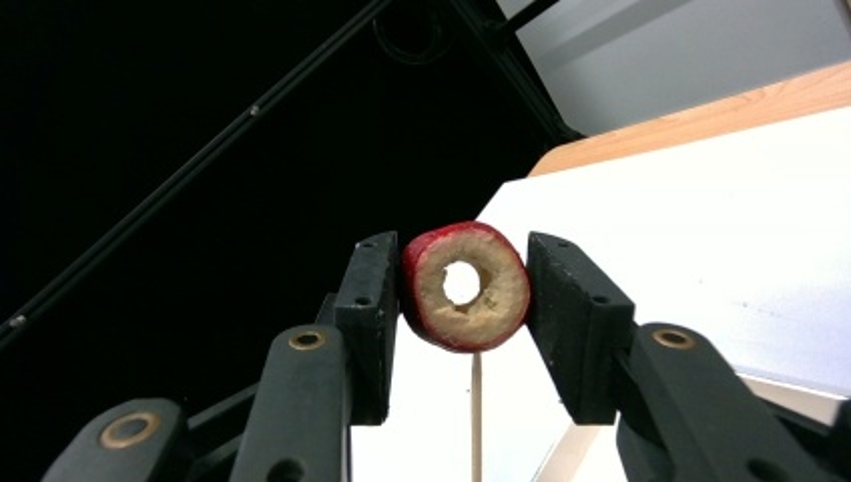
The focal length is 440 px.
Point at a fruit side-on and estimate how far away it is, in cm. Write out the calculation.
Location: (470, 326)
Opposite edges: (465, 221), (465, 352)
Size in pixels = 352 - 221 = 131 px
Real size: about 2.5 cm
Distance = focal length * real size / size in pixels = 440 * 2.5 / 131 = 8.4 cm
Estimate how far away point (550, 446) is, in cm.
26.5
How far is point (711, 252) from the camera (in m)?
0.28
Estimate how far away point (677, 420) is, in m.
0.05
